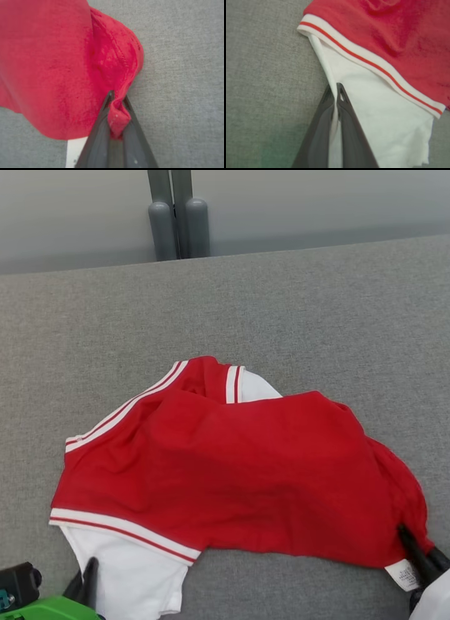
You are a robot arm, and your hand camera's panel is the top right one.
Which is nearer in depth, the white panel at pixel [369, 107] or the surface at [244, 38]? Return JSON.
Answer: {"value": "surface at [244, 38]"}
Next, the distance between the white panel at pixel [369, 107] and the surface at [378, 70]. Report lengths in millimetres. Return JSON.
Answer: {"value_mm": 37}
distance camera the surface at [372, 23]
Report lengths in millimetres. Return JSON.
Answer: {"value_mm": 114}
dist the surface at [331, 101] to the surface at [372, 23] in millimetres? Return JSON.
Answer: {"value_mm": 89}
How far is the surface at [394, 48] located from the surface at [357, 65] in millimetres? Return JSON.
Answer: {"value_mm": 45}
